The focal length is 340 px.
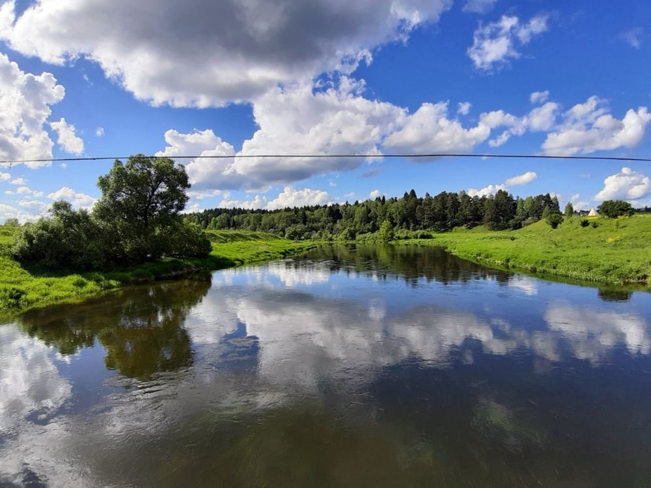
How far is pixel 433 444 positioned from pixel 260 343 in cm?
963

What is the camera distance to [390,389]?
1142 cm

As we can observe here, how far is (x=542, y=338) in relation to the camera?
649 inches

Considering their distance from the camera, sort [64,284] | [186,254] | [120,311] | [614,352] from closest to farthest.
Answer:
[614,352]
[120,311]
[64,284]
[186,254]

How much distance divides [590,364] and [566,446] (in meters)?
6.60

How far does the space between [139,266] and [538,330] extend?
39.4 metres

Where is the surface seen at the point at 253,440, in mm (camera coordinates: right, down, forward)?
(-1864, 5103, 8820)

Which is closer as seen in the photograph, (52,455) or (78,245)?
(52,455)

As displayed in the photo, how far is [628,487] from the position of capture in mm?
7145

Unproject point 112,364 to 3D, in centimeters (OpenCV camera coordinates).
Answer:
(-892, 504, 1428)

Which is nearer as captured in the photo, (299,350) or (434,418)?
(434,418)

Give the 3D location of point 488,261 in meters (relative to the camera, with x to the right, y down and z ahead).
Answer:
(24.03, 2.54, 50.16)

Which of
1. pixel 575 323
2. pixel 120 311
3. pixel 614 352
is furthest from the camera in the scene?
pixel 120 311

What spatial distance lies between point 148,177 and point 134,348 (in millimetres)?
33226

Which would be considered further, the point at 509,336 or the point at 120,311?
the point at 120,311

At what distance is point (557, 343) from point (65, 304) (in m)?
31.4

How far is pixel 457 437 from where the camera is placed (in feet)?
29.0

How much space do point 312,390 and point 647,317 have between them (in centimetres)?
2048

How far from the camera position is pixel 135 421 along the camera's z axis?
32.4ft

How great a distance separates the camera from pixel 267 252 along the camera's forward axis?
239 ft

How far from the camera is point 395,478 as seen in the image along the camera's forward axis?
747cm

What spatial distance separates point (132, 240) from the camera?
4025cm

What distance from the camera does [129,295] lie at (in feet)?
95.2
